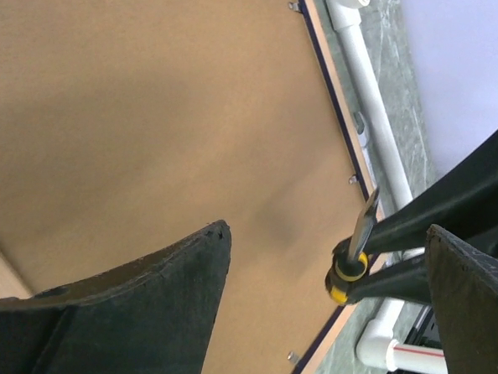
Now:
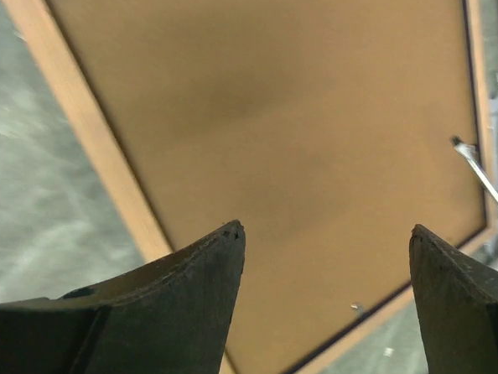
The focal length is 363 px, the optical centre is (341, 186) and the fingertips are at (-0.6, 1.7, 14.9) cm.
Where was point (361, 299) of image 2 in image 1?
[295, 347]
